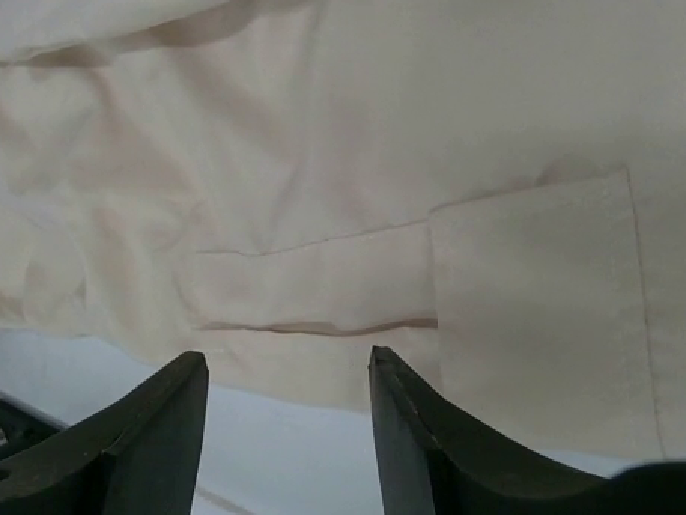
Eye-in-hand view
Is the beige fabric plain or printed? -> The beige fabric is plain, with some wrinkles and seams.
What's the distance to the point at [379, 146] from the camera position? Use a full sentence. -> The z-distance from the camera to the point at [379, 146] is 23.0 centimeters.
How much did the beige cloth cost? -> I can't tell the cloth's price from the photo.
How far is the point at [81, 359] from me, looking through this camera? Use a full sentence. -> From the viewpoint of this photo, the point at [81, 359] is 42.7 centimeters away.
Find the depth of the patch thigh pocket located at [539, 310]. Use a full sentence. -> The distance from the camera to the patch thigh pocket located at [539, 310] is 21.0 centimeters.
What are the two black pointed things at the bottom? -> They look like the fingers of the gripper.
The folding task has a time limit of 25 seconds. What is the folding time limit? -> The folding time limit is 25 seconds.
